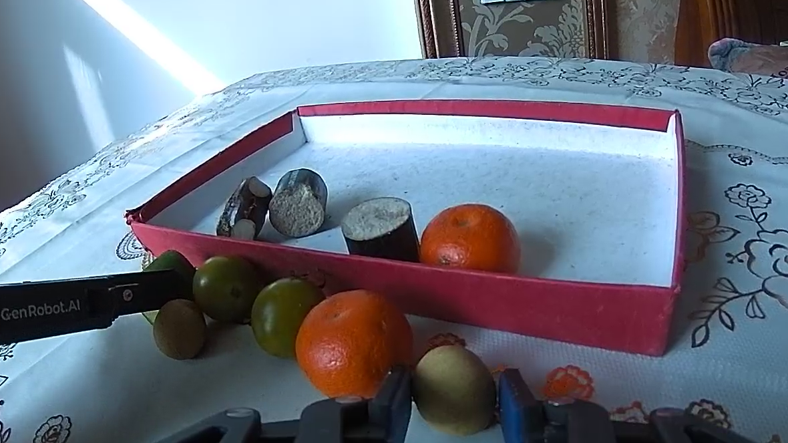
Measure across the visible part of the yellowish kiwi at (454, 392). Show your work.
True size ≈ 2.7 cm
Endpoints: (452, 343), (456, 436)
Apparent size = √((456 - 452)² + (436 - 343)²) = 93 px
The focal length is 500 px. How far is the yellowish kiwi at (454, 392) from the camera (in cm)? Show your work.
Depth = focal length × true size / apparent size = 500 × 2.7 / 93 = 14.5 cm
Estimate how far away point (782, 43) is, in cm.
99.6
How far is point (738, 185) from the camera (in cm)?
27.7
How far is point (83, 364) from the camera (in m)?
0.210
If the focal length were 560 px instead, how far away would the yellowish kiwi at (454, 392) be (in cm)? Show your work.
Depth = focal length × true size / apparent size = 560 × 2.7 / 93 = 16.3 cm
